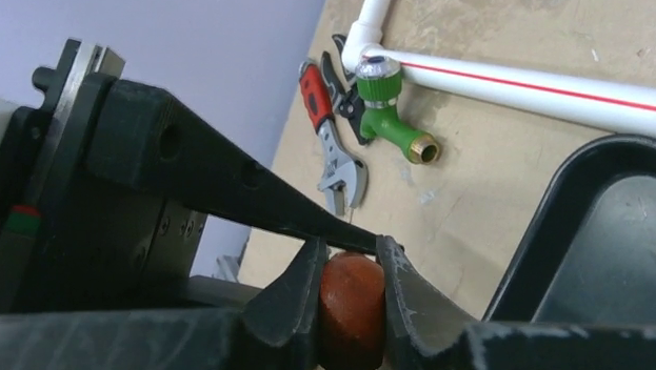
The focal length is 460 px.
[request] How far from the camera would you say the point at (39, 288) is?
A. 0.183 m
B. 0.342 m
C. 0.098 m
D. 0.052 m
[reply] C. 0.098 m
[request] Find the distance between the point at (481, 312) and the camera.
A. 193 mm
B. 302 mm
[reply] B. 302 mm
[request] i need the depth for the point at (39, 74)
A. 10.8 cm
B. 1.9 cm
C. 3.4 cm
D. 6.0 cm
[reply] A. 10.8 cm
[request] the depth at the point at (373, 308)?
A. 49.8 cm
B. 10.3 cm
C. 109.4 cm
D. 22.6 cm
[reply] B. 10.3 cm
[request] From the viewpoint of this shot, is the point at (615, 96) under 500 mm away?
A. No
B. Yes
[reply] B. Yes
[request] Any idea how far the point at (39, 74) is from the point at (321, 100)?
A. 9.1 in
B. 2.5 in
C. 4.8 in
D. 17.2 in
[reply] D. 17.2 in
